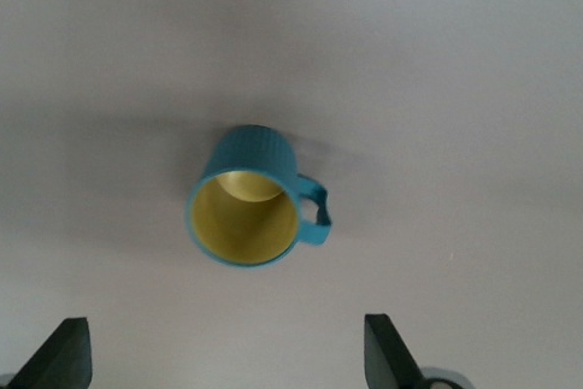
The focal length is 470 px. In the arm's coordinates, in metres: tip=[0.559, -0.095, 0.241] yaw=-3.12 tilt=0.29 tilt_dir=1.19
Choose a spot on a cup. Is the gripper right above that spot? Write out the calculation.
Cup: at (246, 220)
Spot straight below the gripper: (275, 115)
Error right in the image ≈ -0.023 m
Error up in the image ≈ -0.083 m
Image right, in the arm's axes = (cos(yaw), sin(yaw)) = (cos(-3.12), sin(-3.12)) = (-1.000, -0.022)
Image up, in the arm's axes = (-sin(yaw), cos(yaw)) = (0.022, -1.000)
Move = error right × image right + error up × image up = -0.023 × (-1.000, -0.022) + (-0.083) × (0.022, -1.000) = (0.021, 0.084) m
Target = tip + move = (0.559, -0.095) + (0.021, 0.084) = (0.580, -0.011) m
Distance to move = √(0.021² + 0.084²) = 0.087 m
Lined up (within 0.02 m)? 0.087 ≥ 0.02, so no
